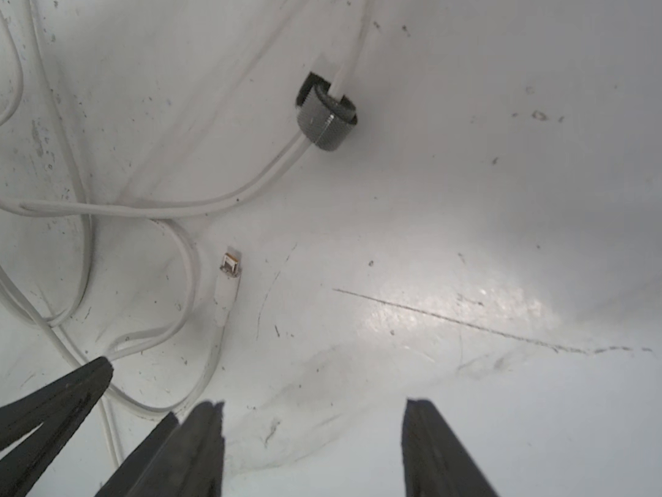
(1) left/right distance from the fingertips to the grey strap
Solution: Maybe 0.1 in to the right.
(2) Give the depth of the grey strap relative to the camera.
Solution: The depth is 5.2 in.
